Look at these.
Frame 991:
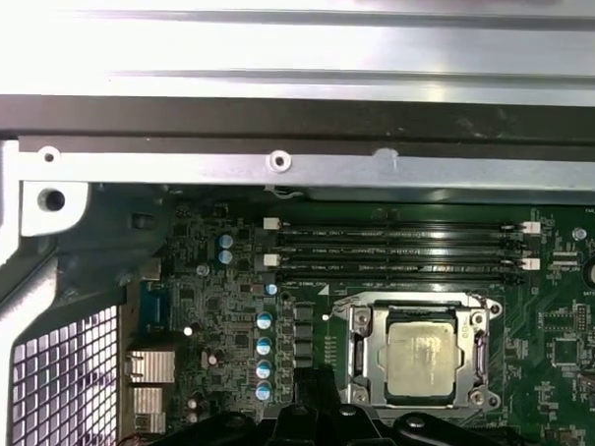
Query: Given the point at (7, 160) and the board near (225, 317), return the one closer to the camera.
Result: The point at (7, 160) is the nearer one.
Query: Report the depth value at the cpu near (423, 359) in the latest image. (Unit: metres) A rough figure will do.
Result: That's 0.22 meters.
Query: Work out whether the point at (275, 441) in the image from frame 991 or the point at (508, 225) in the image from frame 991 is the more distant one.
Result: The point at (508, 225) in the image from frame 991 is further.
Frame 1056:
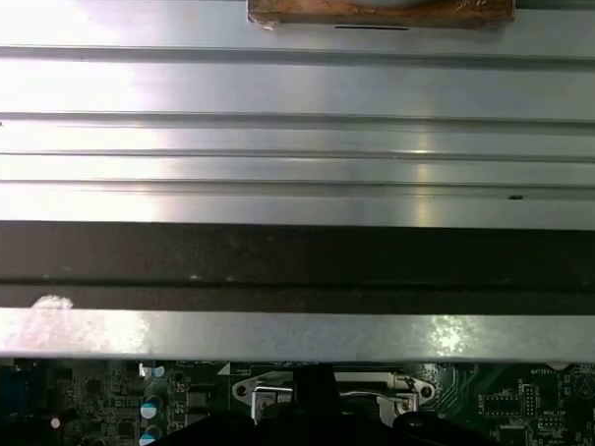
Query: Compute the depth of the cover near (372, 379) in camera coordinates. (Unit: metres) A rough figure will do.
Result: About 0.20 meters.
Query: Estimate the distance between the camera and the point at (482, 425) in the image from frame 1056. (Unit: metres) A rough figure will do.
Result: Approximately 0.20 meters.
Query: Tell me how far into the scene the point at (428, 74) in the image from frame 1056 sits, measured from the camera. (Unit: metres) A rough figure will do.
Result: 0.24 meters from the camera.
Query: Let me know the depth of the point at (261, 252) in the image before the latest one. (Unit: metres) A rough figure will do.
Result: Somewhere near 0.23 meters.
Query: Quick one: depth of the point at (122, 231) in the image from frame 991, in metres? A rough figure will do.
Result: Close to 0.14 meters.
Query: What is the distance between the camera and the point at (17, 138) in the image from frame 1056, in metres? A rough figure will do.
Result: 0.23 meters or so.
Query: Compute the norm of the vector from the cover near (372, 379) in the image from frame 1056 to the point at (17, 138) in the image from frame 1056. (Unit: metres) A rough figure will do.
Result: Looks like 0.24 meters.
